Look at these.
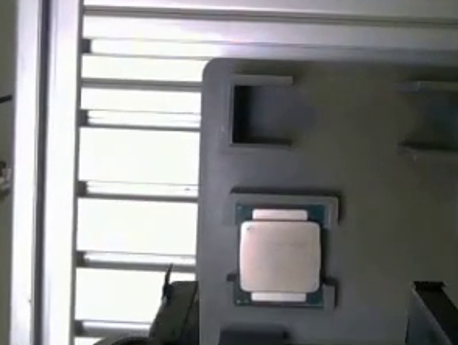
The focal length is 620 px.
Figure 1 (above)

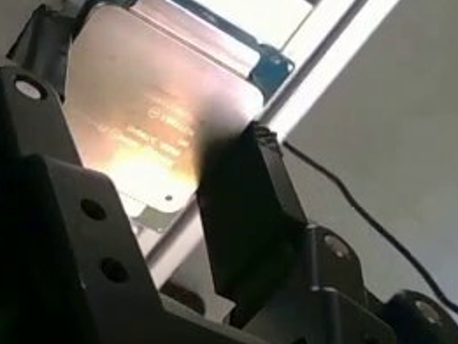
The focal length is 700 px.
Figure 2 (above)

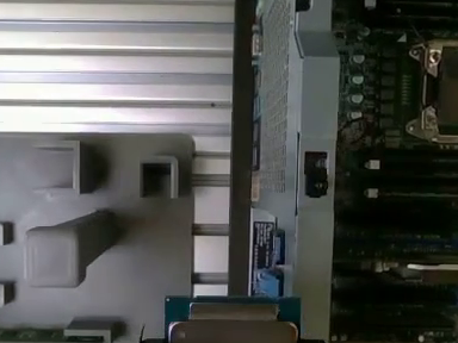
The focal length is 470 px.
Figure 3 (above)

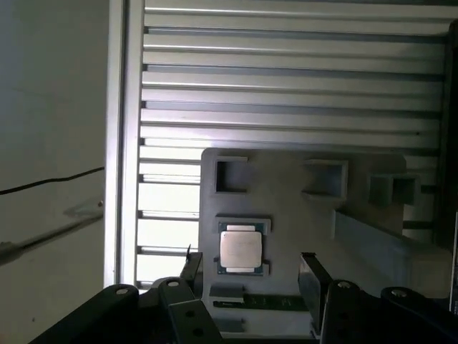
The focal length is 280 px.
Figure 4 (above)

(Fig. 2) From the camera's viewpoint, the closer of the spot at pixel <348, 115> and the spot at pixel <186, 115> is the spot at pixel <186, 115>.
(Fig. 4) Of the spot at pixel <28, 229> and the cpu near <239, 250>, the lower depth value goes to the cpu near <239, 250>.
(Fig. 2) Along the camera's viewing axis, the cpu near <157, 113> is 5.7 inches out.
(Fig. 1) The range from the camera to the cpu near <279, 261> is 12.8 inches.
